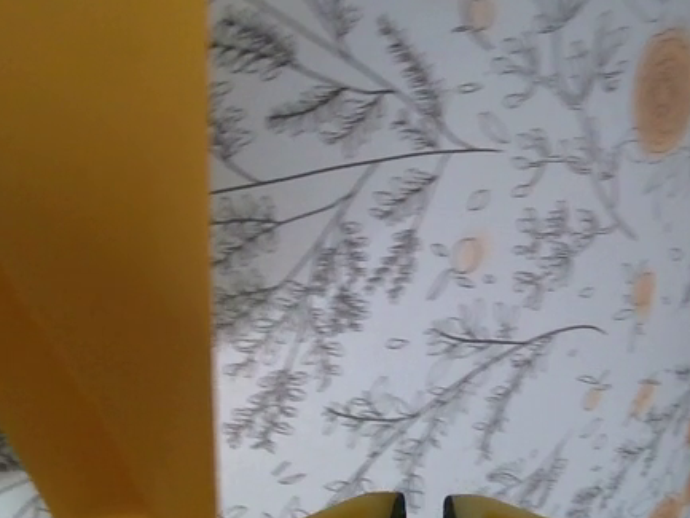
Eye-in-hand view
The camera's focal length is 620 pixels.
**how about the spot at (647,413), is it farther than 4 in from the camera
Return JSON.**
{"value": true}

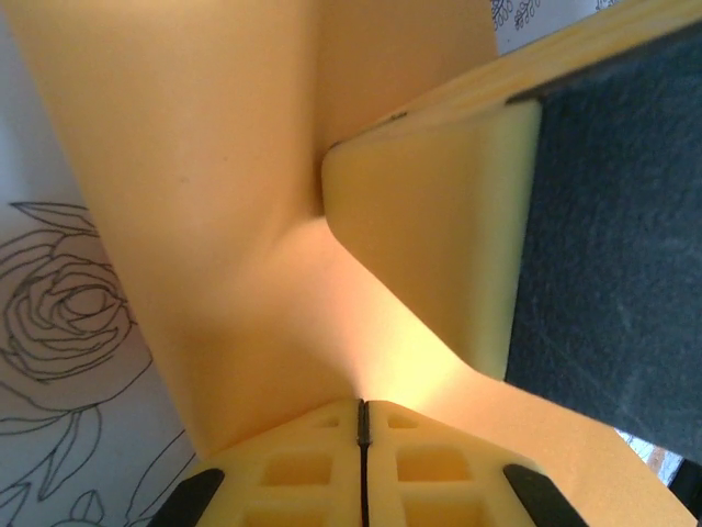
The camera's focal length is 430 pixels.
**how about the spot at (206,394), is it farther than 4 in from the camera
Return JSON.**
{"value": false}

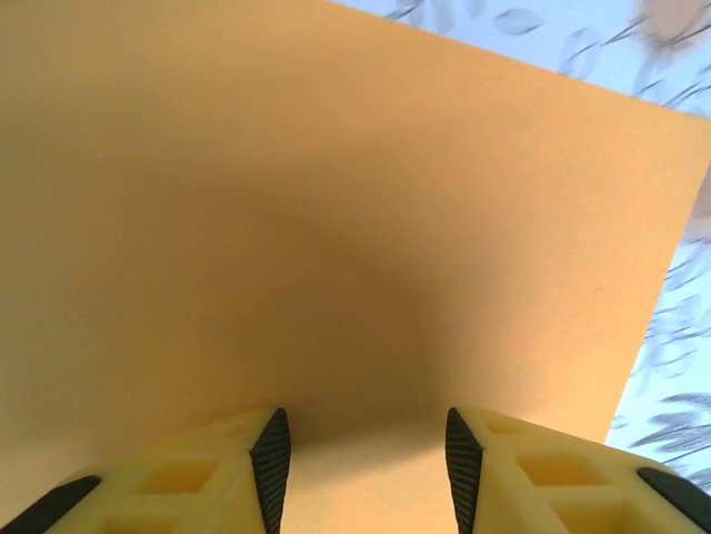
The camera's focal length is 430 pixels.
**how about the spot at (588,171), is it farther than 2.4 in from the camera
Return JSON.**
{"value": true}

